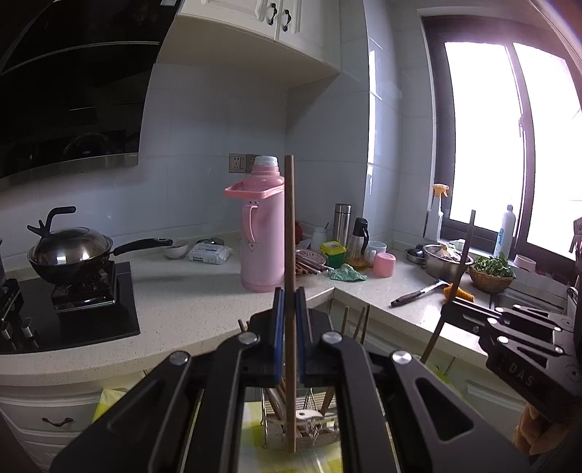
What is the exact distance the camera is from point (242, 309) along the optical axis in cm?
54.1

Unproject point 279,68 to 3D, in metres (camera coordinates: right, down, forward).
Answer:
(-0.048, -0.774, 0.802)

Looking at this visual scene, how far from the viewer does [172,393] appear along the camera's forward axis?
0.160 feet

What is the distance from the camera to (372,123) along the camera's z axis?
761 millimetres

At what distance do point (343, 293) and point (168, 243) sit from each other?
1.691 feet

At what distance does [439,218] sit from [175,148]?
122.6 centimetres

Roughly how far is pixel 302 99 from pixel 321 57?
0.299 metres

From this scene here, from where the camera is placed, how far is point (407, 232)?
3.392 ft

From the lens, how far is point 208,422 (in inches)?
1.62

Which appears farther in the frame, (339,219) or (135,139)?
(339,219)

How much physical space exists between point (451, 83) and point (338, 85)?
0.687 m

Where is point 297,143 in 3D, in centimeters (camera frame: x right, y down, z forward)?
(3.9, -48.5, 106.6)

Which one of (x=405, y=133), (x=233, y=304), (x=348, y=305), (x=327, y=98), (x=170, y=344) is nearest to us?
(x=170, y=344)

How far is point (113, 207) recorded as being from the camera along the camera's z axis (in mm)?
684

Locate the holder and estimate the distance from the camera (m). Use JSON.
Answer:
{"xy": [302, 426], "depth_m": 0.216}

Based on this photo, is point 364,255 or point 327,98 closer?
point 364,255

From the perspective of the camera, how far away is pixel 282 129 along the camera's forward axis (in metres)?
1.107

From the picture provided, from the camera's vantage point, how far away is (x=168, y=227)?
0.870 metres
